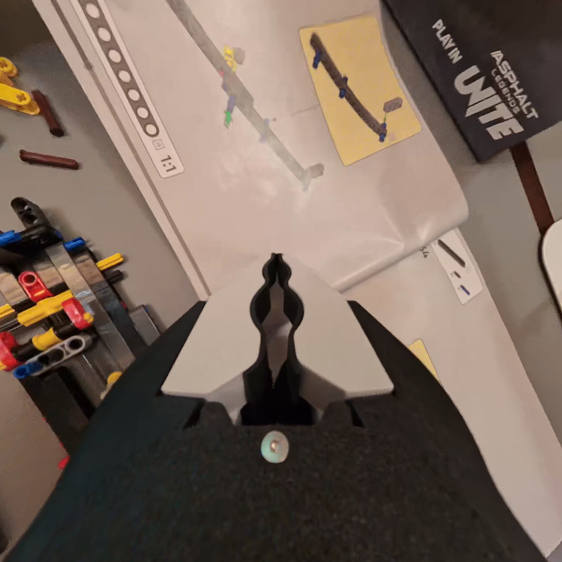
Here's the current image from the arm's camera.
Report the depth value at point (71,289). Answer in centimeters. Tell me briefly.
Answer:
12.1 cm.
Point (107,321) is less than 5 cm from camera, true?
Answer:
No.
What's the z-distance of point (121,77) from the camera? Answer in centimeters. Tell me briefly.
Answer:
12.9 cm or so.
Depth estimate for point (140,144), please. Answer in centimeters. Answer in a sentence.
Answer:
Point (140,144) sits about 13.1 cm away.
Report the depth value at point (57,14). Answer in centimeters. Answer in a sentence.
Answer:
I'd estimate 11.9 cm.
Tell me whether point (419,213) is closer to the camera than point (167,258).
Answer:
No.
